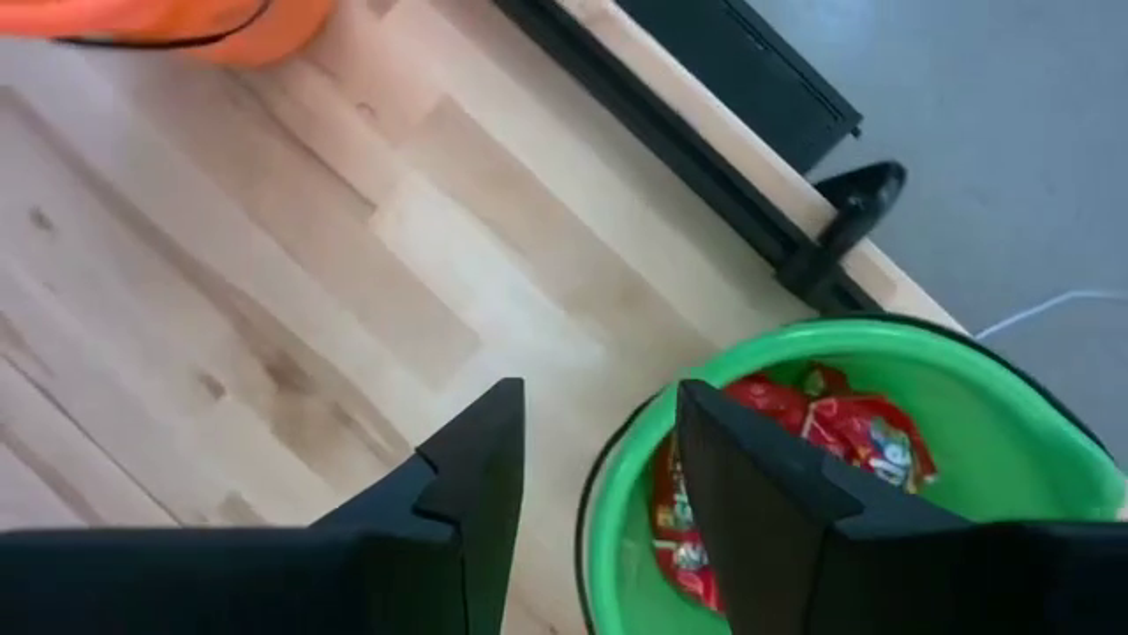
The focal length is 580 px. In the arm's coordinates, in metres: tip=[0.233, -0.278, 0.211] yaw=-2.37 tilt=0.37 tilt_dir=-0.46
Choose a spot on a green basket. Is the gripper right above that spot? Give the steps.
Green basket: pixel (1024, 466)
Spot straight below the gripper: (629, 343)
Error right in the image: about 0.135 m
Error up in the image: about -0.033 m
Image right, in the arm's axes = (cos(yaw), sin(yaw)) = (cos(-2.37), sin(-2.37)) = (-0.717, -0.697)
Image up, in the arm's axes = (-sin(yaw), cos(yaw)) = (0.697, -0.717)
Move = error right * image right + error up * image up = 0.135 * (-0.717, -0.697) + (-0.033) * (0.697, -0.717) = (-0.120, -0.070) m
New position = tip + move = (0.233, -0.278) + (-0.120, -0.070) = (0.113, -0.348) m
Length of the move = sqrt((-0.120)^2 + (-0.070)^2) = 0.139 m
Lined up (within 0.02 m)? 0.139 >= 0.02, so no
